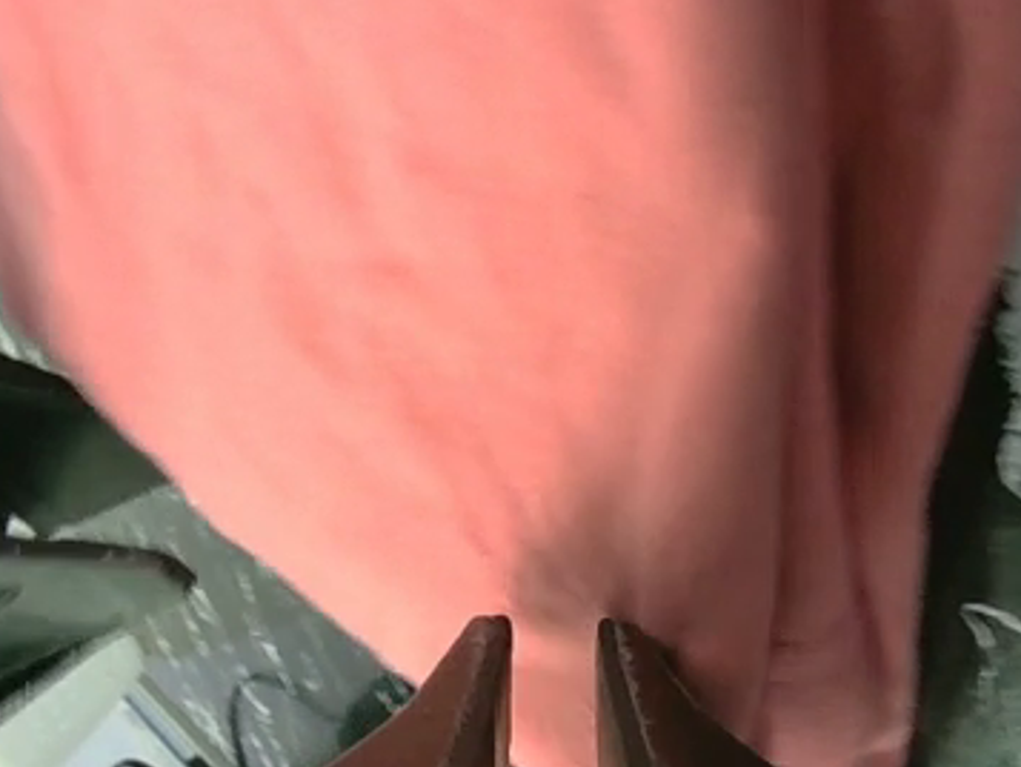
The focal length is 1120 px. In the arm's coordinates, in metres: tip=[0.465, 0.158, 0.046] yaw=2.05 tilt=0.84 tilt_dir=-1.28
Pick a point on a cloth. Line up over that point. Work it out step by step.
Cloth: at (504, 176)
Going straight down, the gripper lands at: (601, 596)
Error right in the image ≈ -0.019 m
Error up in the image ≈ 0.055 m
Image right, in the arm's axes = (cos(yaw), sin(yaw)) = (cos(2.05), sin(2.05)) = (-0.461, 0.887)
Image up, in the arm's axes = (-sin(yaw), cos(yaw)) = (-0.887, -0.461)
Move = error right · image right + error up · image up = -0.019 · (-0.461, 0.887) + 0.055 · (-0.887, -0.461) = (-0.040, -0.042) m
New position = tip + move = (0.465, 0.158) + (-0.040, -0.042) = (0.425, 0.116) m
Length of the move = √((-0.040)² + (-0.042)²) = 0.058 m
Already lined up (within 0.02 m)? 0.058 ≥ 0.02, so no
